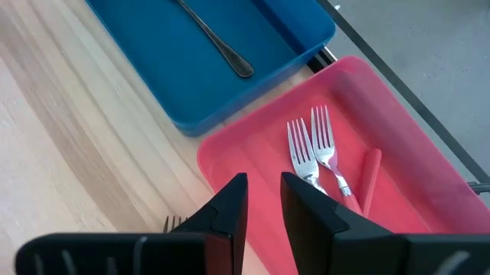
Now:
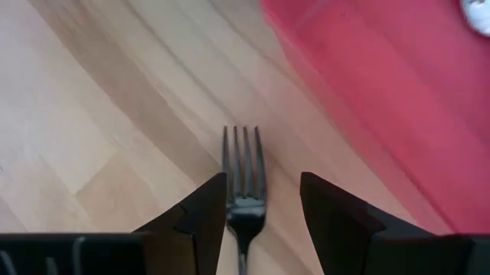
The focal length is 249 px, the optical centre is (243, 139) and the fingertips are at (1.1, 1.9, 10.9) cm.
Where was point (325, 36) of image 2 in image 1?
[231, 167]
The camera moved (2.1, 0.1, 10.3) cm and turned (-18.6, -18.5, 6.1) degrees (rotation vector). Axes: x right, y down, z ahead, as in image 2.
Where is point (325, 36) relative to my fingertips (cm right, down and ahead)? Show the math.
Match in image 1: (231, 167)
Lens distortion: small
Without the rotation = (231, 167) rotated by (18.6, 18.5, -6.1) degrees = (313, 81)
Shift in y = 81 - 36 = 45 px
Pixels from centre = 81 - 139 = -58 px
Depth = (focal length * move down - pixels from centre * move ahead) / shift = (249 * 0.1 - (-58) * 10.3) / 45 = (24.9 - (-597.4)) / 45 = 622.3 / 45 = 13.8 cm
Right of the camera = (x - centre x) * depth / focal length = (325 - 243) * 13.8 / 249 = 4.5 cm
Down from the camera = (y - centre y) * depth / focal length = (36 - 139) * 13.8 / 249 = -5.7 cm
Offset = (right, down, depth) - fingertips = (4.5, -5.7, 13.8) - (1.1, 1.9, 10.9) = (3.4, -7.6, 2.9) cm
Between the fingers? no
